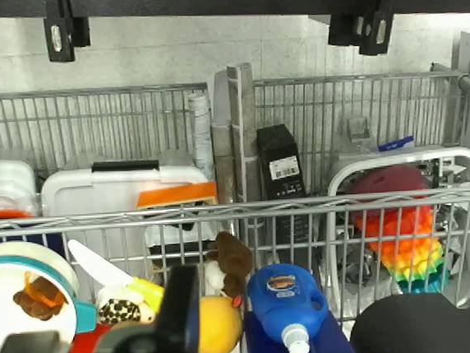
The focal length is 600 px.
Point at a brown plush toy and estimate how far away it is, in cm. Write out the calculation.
Location: (230, 265)
Opposite edges: (217, 290), (241, 242)
Span in pixels = √((241 - 217)² + (290 - 242)²) = 54 px
Actual span ≈ 5.6 cm
Distance from the camera = focal length × actual span / span in pixels = 600 × 5.6 / 54 = 62.2 cm
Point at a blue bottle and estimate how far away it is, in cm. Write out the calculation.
Location: (288, 302)
Opposite edges: (261, 324), (320, 291)
Span in pixels = √((320 - 261)² + (324 - 291)²) = 68 px
Actual span ≈ 7.0 cm
Distance from the camera = focal length × actual span / span in pixels = 600 × 7.0 / 68 = 61.8 cm
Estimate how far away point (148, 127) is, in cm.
123.0
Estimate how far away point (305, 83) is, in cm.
120.6
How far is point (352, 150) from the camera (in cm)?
117.7
